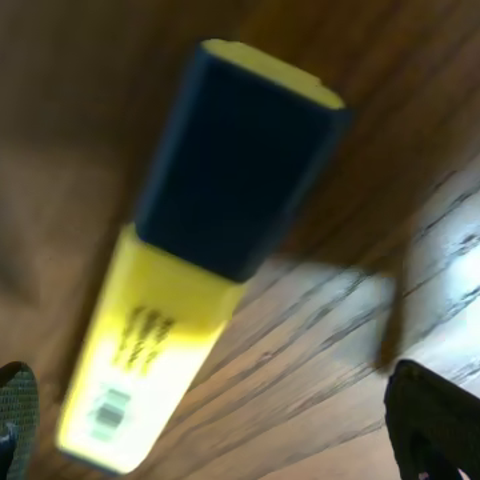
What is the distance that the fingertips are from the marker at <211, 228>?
Distance is 44 millimetres.
